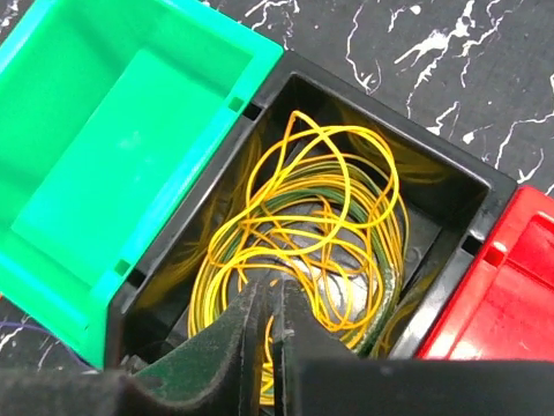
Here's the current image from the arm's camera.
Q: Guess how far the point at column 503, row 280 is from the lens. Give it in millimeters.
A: about 271 mm
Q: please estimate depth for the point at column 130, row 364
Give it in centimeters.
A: about 24.1 cm
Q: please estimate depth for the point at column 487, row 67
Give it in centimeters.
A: about 30.5 cm
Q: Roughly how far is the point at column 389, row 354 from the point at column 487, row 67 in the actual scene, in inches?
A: about 7.8 in
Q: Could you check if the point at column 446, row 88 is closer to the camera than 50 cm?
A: yes
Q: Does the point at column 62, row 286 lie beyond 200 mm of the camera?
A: yes
